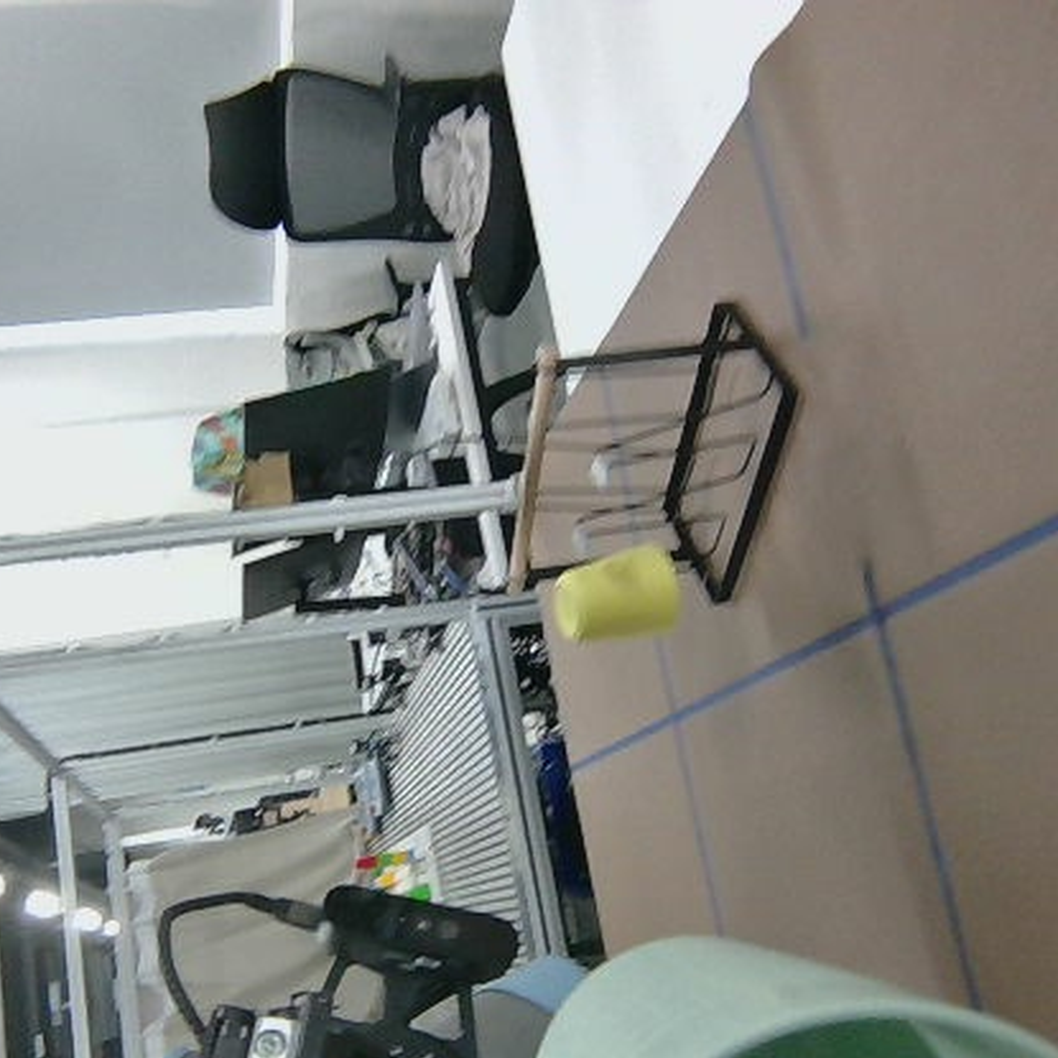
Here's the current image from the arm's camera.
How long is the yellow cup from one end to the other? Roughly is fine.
About 4 inches.
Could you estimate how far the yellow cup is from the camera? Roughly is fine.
The yellow cup sits about 37 inches away.
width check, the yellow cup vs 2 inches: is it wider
Yes
